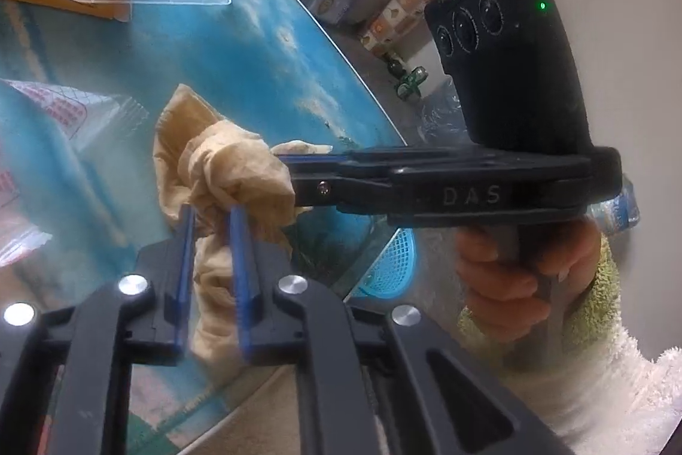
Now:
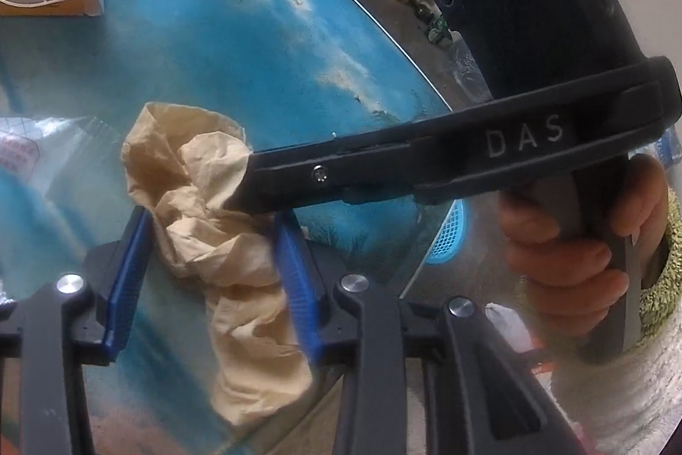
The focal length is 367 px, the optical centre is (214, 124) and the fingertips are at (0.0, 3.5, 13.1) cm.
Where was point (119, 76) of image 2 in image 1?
[139, 73]
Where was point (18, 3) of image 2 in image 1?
out of view
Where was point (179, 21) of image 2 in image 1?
[189, 39]
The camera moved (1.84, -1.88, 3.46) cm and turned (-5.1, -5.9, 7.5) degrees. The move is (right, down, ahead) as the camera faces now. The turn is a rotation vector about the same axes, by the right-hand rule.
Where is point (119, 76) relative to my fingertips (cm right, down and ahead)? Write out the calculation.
In image 1: (139, 73)
Lens distortion: small
Without the rotation = (139, 73) rotated by (5.1, 5.9, -7.5) degrees = (169, 48)
Disparity in x = 169 − 119 = 50 px
Pixels from centre = 169 − 214 = -45 px
Depth = (focal length × move right − pixels from centre × move ahead) ÷ disparity = (367 × 1.84 − (-45) × 3.46) ÷ 50 = (675.28 − (-155.7)) ÷ 50 = 830.98 ÷ 50 = 16.6 cm
Right of the camera = (x − centre x) × depth ÷ focal length = (119 − 214) × 16.6 ÷ 367 = -4.3 cm
Down from the camera = (y − centre y) × depth ÷ focal length = (76 − 124) × 16.6 ÷ 367 = -2.2 cm
Offset = (right, down, depth) − fingertips = (-4.3, -2.2, 16.6) − (0.0, 3.5, 13.1) = (-4.3, -5.7, 3.5) cm
Between the fingers? no
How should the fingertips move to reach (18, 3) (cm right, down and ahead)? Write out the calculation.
In image 1: out of view, so can't triangulate
Estimated depth ≈ 12.7 cm
Right of the camera ≈ -7.9 cm
Down from the camera ≈ -4.9 cm
Offset = (right, down, depth) − fingertips = (-7.9, -4.9, 12.7) − (0.0, 3.5, 13.1) = (-7.9, -8.4, -0.4) cm
Between the fingers? no
